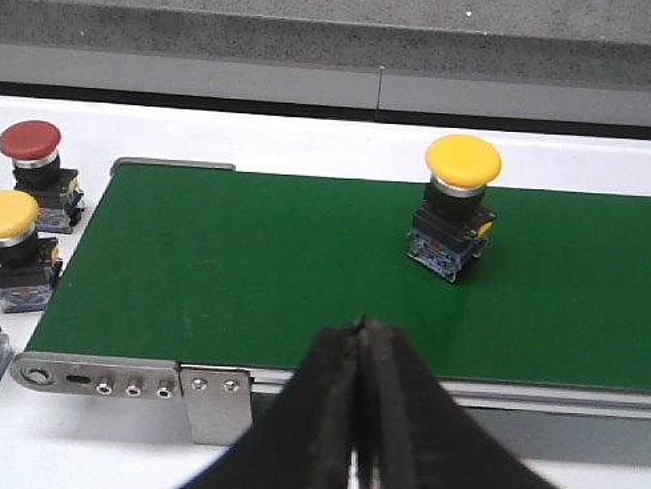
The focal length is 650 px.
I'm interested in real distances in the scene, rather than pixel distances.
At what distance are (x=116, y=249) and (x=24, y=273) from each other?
0.235 ft

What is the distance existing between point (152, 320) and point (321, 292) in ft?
0.29

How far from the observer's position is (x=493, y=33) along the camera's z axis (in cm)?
51.5

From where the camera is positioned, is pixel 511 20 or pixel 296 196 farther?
pixel 511 20

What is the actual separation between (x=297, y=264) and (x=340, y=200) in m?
0.06

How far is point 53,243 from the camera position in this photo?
418 millimetres

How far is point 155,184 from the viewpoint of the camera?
1.360ft

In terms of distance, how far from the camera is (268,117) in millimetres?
591

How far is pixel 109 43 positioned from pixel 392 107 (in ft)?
0.81

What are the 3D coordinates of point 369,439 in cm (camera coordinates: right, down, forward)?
(0.7, 3.0, 10.1)

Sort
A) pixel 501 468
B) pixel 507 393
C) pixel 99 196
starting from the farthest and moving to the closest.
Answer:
pixel 99 196 > pixel 507 393 > pixel 501 468

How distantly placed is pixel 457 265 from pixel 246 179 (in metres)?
0.15

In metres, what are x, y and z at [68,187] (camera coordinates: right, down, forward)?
(-0.176, -0.040, 0.459)

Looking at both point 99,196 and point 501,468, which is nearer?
point 501,468

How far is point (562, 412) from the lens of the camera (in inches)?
12.88

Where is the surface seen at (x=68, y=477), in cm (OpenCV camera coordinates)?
(-13.2, 12.0, 35.2)

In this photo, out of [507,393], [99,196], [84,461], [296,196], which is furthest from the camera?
[99,196]

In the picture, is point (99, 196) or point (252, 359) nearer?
point (252, 359)

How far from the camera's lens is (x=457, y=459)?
74mm

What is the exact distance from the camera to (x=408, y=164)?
1.794 ft

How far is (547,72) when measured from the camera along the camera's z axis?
0.54 meters

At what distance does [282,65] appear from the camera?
56.0 centimetres

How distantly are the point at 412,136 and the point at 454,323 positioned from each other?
0.898 ft
